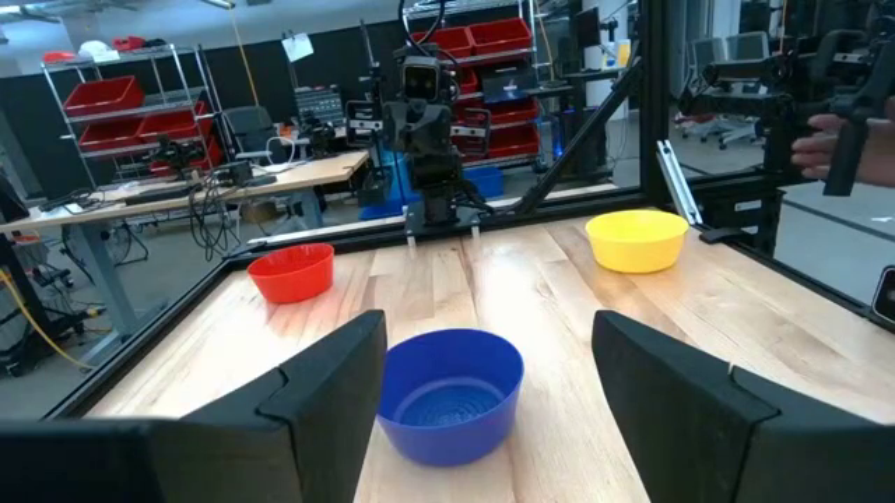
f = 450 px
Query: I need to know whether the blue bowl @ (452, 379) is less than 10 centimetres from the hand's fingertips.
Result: No.
